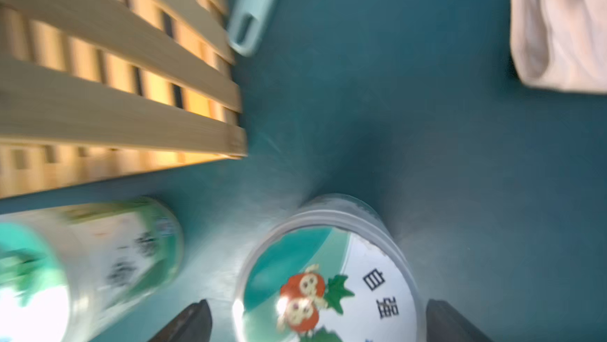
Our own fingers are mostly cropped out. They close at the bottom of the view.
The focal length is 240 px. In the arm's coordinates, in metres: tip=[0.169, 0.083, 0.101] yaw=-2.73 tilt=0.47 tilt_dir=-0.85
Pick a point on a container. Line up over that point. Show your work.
Container: at (328, 314)
Spot straight below the gripper: (314, 318)
Gap right in the picture ≈ 0.006 m
Gap up in the picture ≈ 0.003 m
Picture right, in the arm's axes = (cos(yaw), sin(yaw)) = (cos(-2.73), sin(-2.73)) = (-0.916, -0.400)
Picture up, in the arm's axes = (-sin(yaw), cos(yaw)) = (0.400, -0.916)
Move = gap right × picture right + gap up × picture up = 0.006 × (-0.916, -0.400) + 0.003 × (0.400, -0.916) = (-0.004, -0.005) m
New position = tip + move = (0.169, 0.083) + (-0.004, -0.005) = (0.165, 0.078) m
Length of the move = √((-0.004)² + (-0.005)²) = 0.006 m
Already lined up (within 0.02 m)? 0.006 < 0.02, so yes
